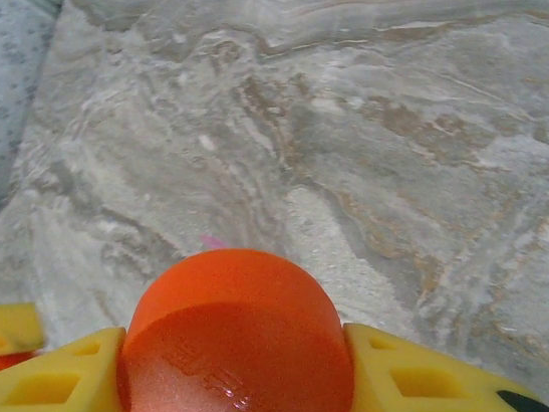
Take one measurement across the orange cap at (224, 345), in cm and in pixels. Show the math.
Real size: about 4.5 cm
Opposite edges: (123, 345), (344, 345)
Apparent size = 344 - 123 = 221 px
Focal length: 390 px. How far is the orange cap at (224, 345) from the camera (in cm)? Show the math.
Distance from the camera = focal length * real size / apparent size = 390 * 4.5 / 221 = 7.9 cm
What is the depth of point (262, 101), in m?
0.469
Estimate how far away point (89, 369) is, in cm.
7.5
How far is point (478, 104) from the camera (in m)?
0.346
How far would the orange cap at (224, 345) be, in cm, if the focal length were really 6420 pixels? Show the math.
Distance from the camera = focal length * real size / apparent size = 6420 * 4.5 / 221 = 130.7 cm
